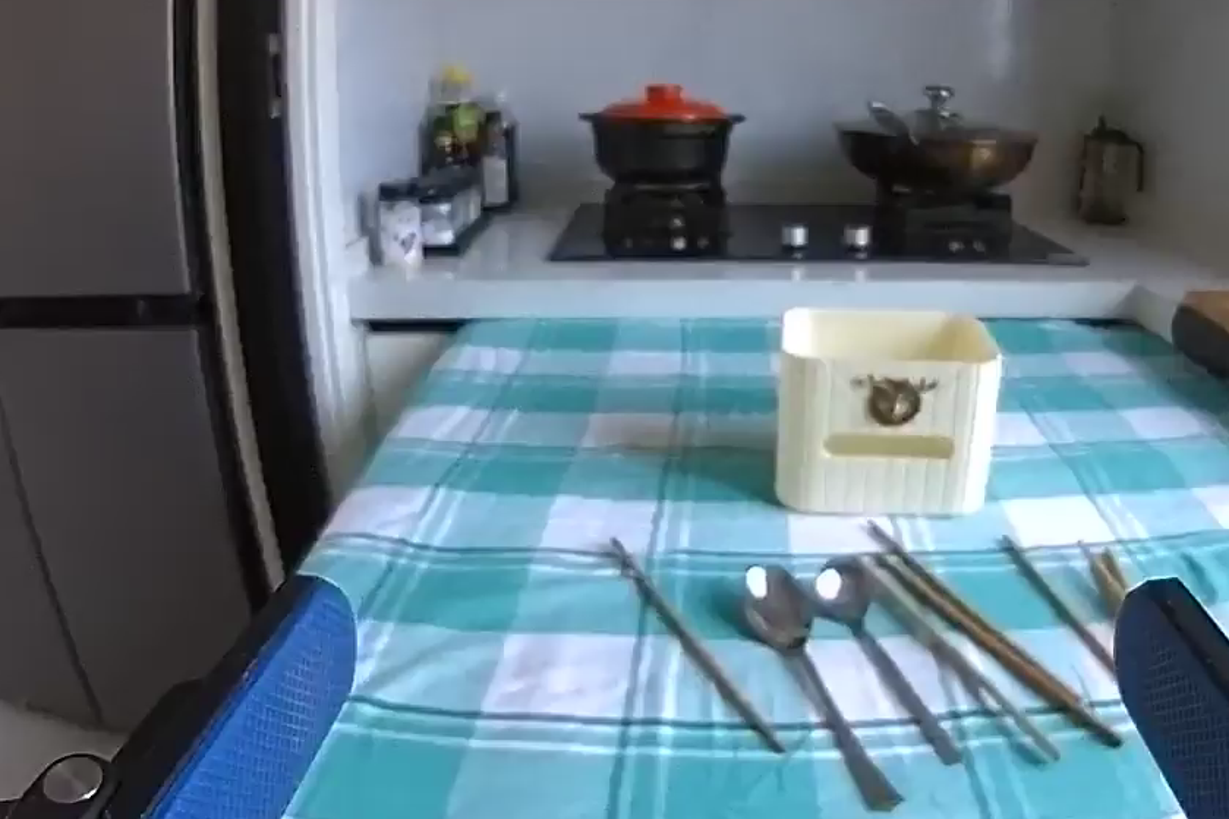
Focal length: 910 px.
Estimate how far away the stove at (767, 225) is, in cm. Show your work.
Physical size ≈ 72.1 cm
Opposite edges: (569, 223), (1026, 228)
Apparent size = √((1026 − 569)² + (228 − 223)²) = 457 px
Depth = focal length × physical size ÷ apparent size = 910 × 72.1 ÷ 457 = 143.6 cm
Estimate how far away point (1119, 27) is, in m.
1.568
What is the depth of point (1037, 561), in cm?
60.7
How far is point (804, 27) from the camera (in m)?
1.591
